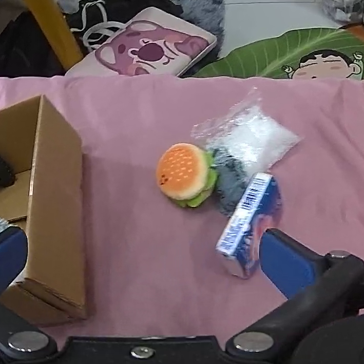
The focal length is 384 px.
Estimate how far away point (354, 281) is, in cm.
7.5
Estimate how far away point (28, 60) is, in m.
1.172
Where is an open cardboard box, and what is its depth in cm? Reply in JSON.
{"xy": [58, 180], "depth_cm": 32.2}
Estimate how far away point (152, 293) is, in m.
0.293
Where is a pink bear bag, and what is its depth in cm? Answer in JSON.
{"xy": [151, 52], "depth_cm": 105.5}
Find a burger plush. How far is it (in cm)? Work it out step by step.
Position in the image: (184, 177)
Edge pixels: (174, 202), (199, 146)
Size in the image = √((199 - 174)² + (202 - 146)²) = 61 px
True size ≈ 5.2 cm
Depth = focal length × true size / size in the image = 384 × 5.2 / 61 = 32.7 cm
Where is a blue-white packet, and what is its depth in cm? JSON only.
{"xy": [246, 223], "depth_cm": 26.0}
